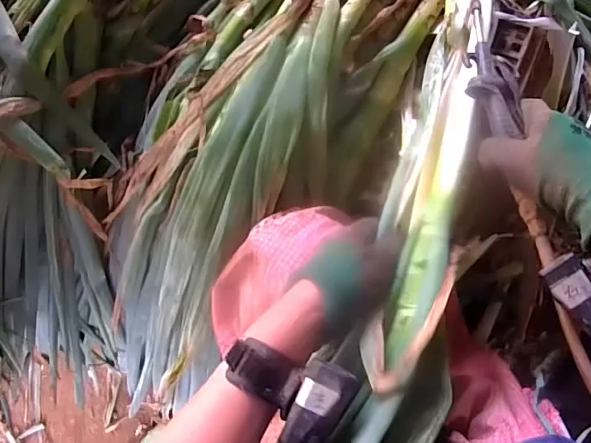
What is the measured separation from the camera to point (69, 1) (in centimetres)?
56.3

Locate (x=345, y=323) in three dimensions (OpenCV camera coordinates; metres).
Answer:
(0.038, 0.078, 0.385)

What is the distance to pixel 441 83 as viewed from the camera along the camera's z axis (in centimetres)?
51.4

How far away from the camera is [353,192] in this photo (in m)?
0.60

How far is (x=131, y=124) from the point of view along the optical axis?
69.1 centimetres

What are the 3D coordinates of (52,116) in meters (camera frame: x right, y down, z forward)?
(-0.318, -0.144, 0.598)

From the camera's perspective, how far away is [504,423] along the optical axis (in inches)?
16.34

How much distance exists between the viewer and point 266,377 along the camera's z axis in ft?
1.16

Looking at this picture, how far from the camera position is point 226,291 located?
21.73 inches

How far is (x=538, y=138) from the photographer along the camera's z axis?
365 mm

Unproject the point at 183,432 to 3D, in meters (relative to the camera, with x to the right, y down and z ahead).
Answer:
(-0.085, 0.147, 0.336)

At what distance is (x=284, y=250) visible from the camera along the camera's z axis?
1.655 ft
